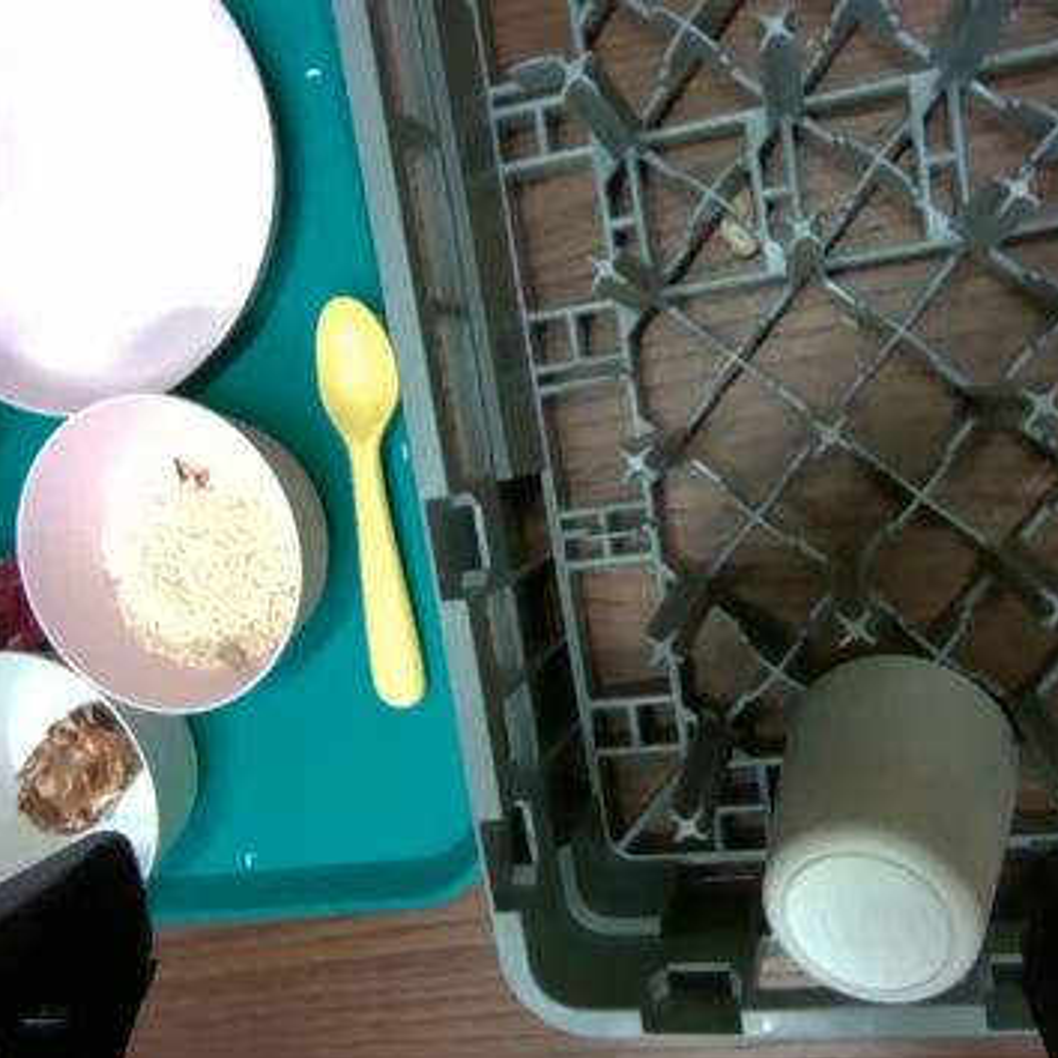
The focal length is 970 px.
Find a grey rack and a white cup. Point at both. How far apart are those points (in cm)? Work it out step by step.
Grey rack: pixel (841, 288), depth ≈ 32.3 cm
White cup: pixel (901, 751), depth ≈ 27.3 cm
Gap across the image ≈ 14.3 cm
Depth gap = 32.3 − 27.3 = 5.0 cm
Total distance = √(gap across the image² + depth gap²) = √(14.3² + 5.0²) = 15.1 cm
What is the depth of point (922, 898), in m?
0.24
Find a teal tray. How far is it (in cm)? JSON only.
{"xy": [330, 832], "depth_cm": 41.3}
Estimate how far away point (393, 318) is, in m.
0.27
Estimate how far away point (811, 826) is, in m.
0.26
